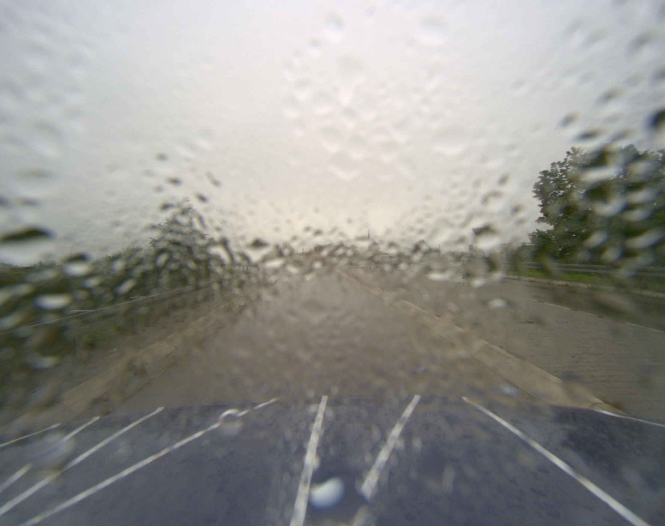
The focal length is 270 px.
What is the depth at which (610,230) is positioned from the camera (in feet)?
54.3

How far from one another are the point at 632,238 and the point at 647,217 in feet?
6.77

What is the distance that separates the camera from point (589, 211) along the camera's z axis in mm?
20626

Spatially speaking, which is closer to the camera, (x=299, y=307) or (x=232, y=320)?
(x=232, y=320)

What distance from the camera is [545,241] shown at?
85.4 ft

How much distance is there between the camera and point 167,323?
6.47 meters

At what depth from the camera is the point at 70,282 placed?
2804 cm

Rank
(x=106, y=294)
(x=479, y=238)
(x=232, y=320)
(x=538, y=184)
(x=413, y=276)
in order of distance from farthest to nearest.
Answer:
(x=538, y=184)
(x=479, y=238)
(x=106, y=294)
(x=413, y=276)
(x=232, y=320)

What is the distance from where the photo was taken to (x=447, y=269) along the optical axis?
2597 cm

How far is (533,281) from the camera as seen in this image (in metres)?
14.0

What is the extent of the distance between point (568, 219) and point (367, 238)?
14997mm

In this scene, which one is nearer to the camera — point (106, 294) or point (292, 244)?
point (106, 294)

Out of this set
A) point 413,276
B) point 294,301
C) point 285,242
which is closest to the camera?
point 294,301

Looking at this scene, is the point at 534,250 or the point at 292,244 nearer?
the point at 534,250

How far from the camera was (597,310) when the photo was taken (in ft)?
37.4

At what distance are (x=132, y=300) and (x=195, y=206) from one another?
8.78m

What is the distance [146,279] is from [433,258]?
57923 millimetres

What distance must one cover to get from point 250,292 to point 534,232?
27.7 meters

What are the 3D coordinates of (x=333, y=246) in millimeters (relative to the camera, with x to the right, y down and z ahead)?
(35, -2627, 42539)

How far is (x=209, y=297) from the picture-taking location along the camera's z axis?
9383 millimetres

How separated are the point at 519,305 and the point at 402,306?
2960 mm

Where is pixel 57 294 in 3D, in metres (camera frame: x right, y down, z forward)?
(-29.07, 3.29, 28.22)

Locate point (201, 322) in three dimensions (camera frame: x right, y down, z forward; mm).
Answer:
(-3218, 1446, 6613)
